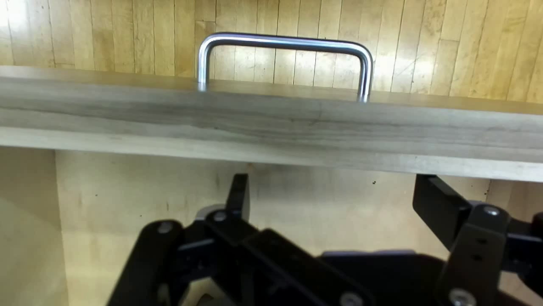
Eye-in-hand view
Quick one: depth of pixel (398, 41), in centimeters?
59 centimeters
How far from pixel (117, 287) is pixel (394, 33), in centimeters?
63 centimeters
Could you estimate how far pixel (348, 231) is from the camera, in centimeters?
26 centimeters
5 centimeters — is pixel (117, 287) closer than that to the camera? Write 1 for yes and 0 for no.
0
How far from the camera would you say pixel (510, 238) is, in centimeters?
11 centimeters
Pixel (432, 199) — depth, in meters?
0.14 meters
